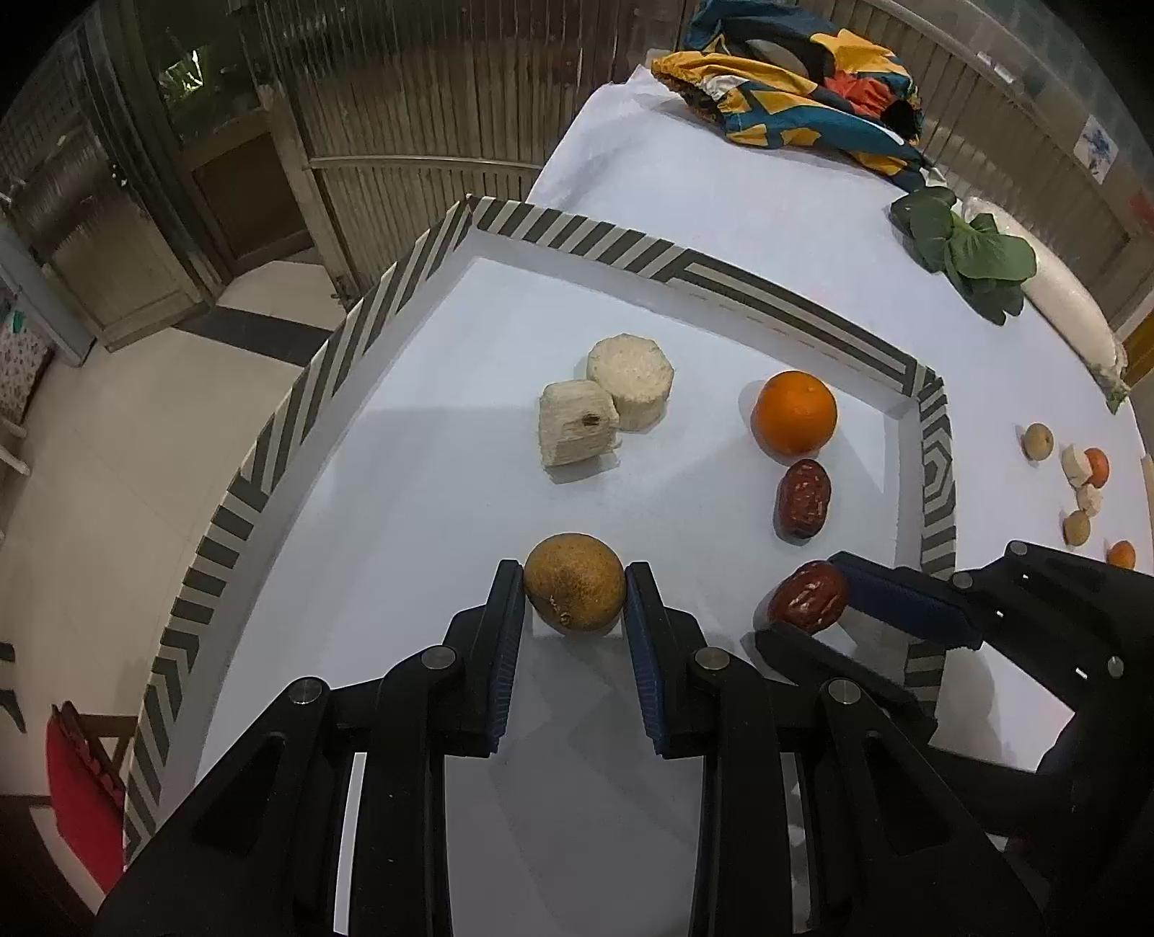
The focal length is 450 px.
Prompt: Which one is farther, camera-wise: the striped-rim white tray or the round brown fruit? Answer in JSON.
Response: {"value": "striped-rim white tray"}

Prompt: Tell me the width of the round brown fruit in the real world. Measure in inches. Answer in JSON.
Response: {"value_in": 1.0}

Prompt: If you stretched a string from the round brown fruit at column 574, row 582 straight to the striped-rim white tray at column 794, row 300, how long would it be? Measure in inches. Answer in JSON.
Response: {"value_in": 5.3}

